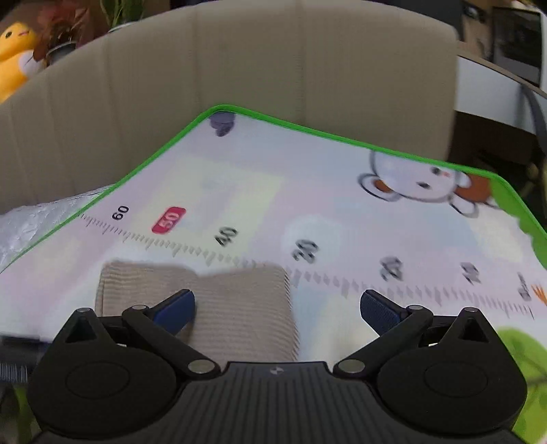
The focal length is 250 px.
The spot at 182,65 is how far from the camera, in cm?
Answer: 36
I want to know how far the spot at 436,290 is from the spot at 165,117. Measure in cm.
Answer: 50
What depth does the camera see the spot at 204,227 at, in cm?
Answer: 32
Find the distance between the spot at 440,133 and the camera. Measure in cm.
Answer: 45
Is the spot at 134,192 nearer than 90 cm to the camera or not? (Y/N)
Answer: Y
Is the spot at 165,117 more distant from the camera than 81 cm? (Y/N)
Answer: N
